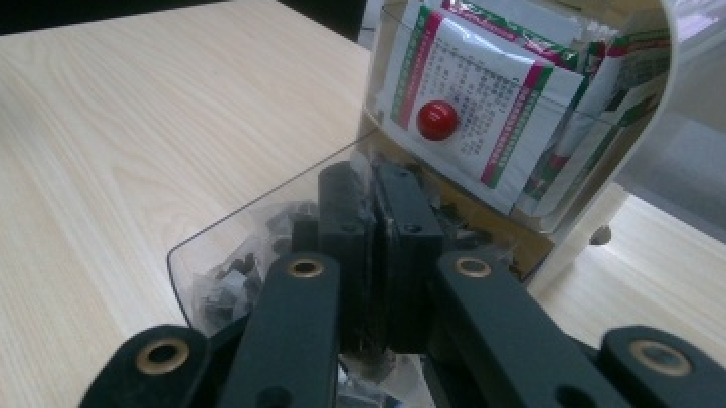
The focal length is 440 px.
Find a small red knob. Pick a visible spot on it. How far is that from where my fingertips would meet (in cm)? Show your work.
Where the fingertips would meet: pixel (355, 192), depth ~ 11.2 cm
Small red knob: pixel (439, 115), depth ~ 18.2 cm
Ahead = object depth - fingertip depth = 18.2 - 11.2 = 7.0 cm
Right of the fingertips ~ 4.1 cm
Down from the fingertips ~ -2.8 cm
Distance = sqrt(ahead**2 + right**2 + down**2) = sqrt(7.0**2 + 4.1**2 + (-2.8)**2) = 8.6 cm
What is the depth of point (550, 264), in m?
0.21
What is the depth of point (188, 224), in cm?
30.4
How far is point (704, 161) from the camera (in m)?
1.25
